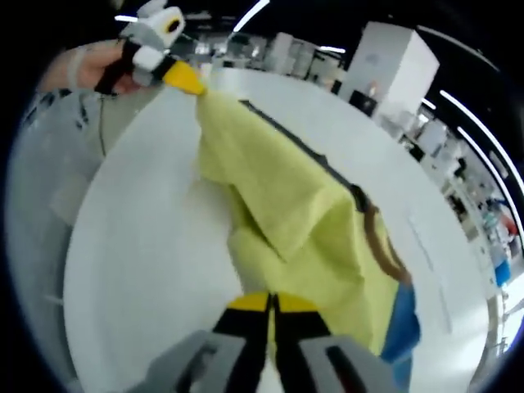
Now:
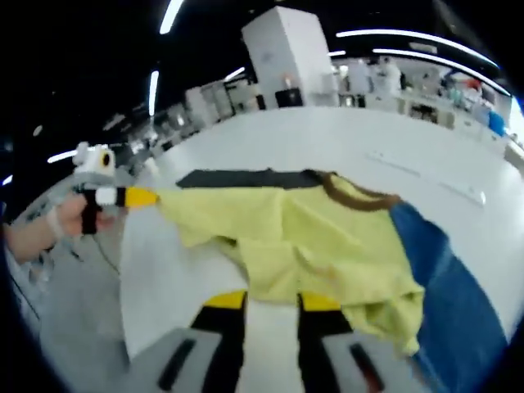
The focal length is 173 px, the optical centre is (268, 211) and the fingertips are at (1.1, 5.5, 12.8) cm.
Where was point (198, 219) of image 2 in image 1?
[230, 153]
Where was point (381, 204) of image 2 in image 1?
[397, 273]
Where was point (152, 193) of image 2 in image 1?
[201, 82]
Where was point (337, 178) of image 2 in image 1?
[378, 219]
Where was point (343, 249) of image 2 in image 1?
[352, 300]
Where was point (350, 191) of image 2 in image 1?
[383, 241]
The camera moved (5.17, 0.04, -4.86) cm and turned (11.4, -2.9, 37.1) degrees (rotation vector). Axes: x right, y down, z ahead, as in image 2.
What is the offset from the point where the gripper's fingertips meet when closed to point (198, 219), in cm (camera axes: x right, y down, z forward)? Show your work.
Match in image 1: (230, 153)
Lens distortion: too large to triangulate
Depth by eye: about 21.0 cm
Right of the camera: about -9.1 cm
Down from the camera: about 1.1 cm
Offset = (right, down, depth) - fingertips = (-9.1, 1.1, 21.0) - (1.1, 5.5, 12.8) = (-10.2, -4.4, 8.2) cm
Between the fingers? no
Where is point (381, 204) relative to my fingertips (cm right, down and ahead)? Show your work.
Match in image 1: (397, 273)
Lens distortion: too large to triangulate
Depth by eye: about 20.5 cm
Right of the camera: about 15.7 cm
Down from the camera: about -1.0 cm
Offset = (right, down, depth) - fingertips = (15.7, -1.0, 20.5) - (1.1, 5.5, 12.8) = (14.6, -6.5, 7.7) cm
Between the fingers? no
